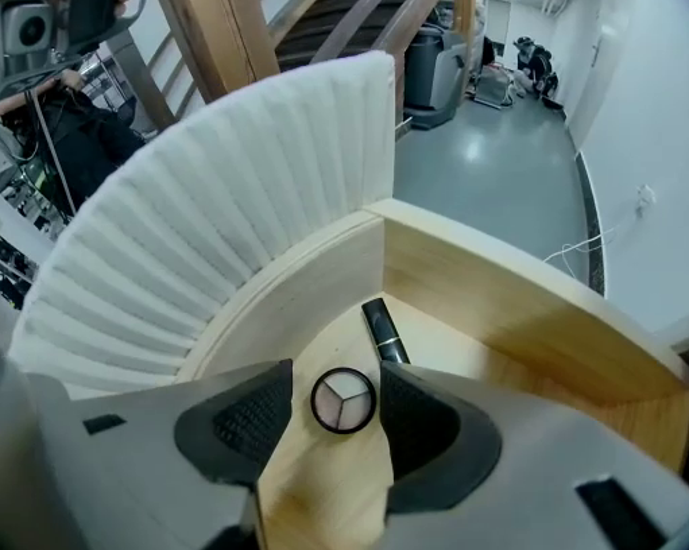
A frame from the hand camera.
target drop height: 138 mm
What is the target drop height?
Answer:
The target drop height is 138 mm.
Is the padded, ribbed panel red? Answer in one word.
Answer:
White.
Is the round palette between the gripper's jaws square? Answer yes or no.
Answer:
No.
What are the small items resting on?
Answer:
A light wooden surface.
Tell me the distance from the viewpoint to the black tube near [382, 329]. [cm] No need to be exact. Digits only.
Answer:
16
